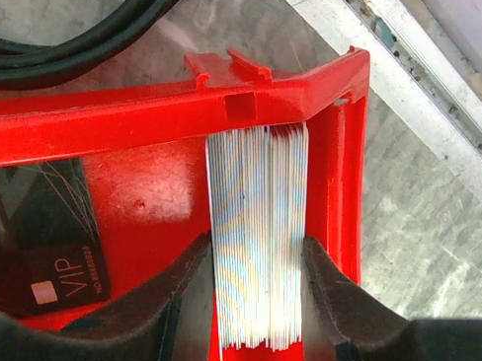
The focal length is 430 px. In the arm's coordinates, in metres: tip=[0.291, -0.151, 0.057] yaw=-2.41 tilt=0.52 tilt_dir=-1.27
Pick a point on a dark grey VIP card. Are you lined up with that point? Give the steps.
Dark grey VIP card: at (10, 212)
Spot straight below the gripper: (238, 192)
Offset right in the picture ≈ -0.090 m
Offset up in the picture ≈ 0.004 m
Picture right, in the arm's axes = (cos(yaw), sin(yaw)) = (cos(-2.41), sin(-2.41)) = (-0.744, -0.668)
Picture up, in the arm's axes = (-sin(yaw), cos(yaw)) = (0.668, -0.744)
Move = offset right × picture right + offset up × picture up = -0.090 × (-0.744, -0.668) + 0.004 × (0.668, -0.744) = (0.070, 0.057) m
New position = tip + move = (0.291, -0.151) + (0.070, 0.057) = (0.361, -0.094) m
Length of the move = √(0.070² + 0.057²) = 0.090 m
Lined up (within 0.02 m)? 0.090 ≥ 0.02, so no
